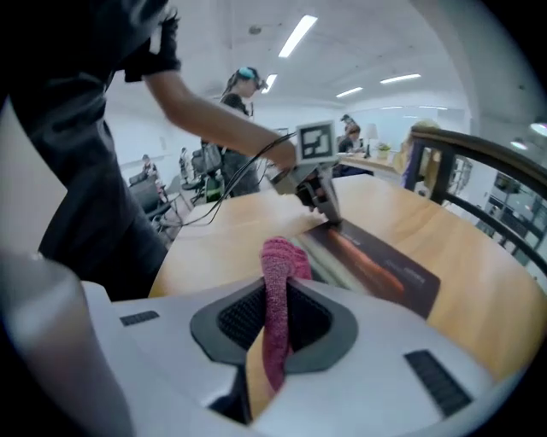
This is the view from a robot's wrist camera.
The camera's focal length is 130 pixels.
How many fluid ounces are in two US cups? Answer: Two US cups hold 16 US fluid ounces.
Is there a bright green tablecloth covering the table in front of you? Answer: No, the table has a bare, light wood-coloured surface with no green tablecloth.
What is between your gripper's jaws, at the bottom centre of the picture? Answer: A pinkish-red knitted fabric item.
How far away from the viewer does the cloth at (275, 286) sit? A rough figure will do. Answer: About 9 centimetres.
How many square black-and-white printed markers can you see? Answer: There is one square black-and-white marker.
